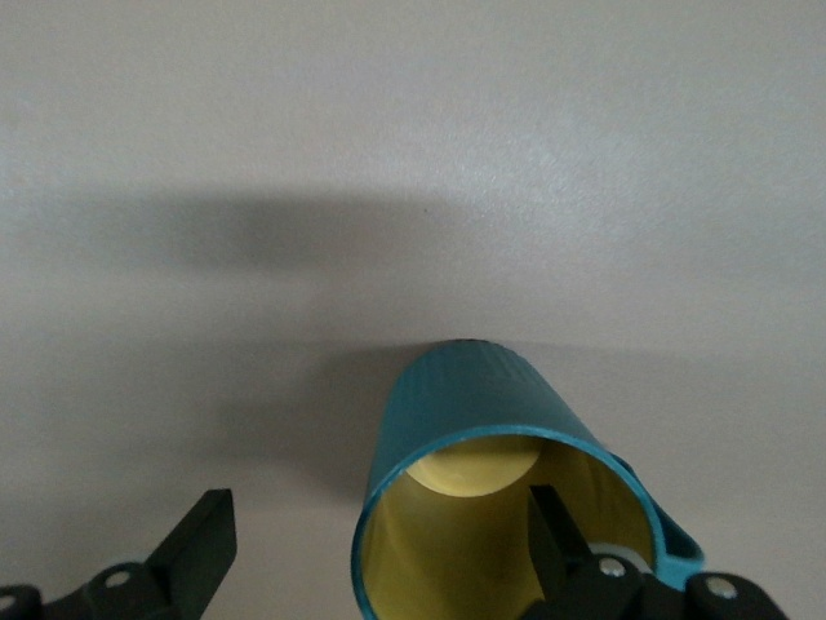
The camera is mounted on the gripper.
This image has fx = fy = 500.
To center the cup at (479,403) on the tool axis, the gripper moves 2.9 cm right and 3.5 cm up.
